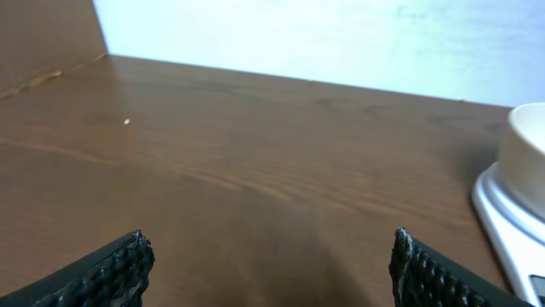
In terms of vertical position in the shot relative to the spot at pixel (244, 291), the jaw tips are further up.
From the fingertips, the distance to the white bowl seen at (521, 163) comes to 10 in.
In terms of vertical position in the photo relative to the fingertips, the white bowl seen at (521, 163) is further up.
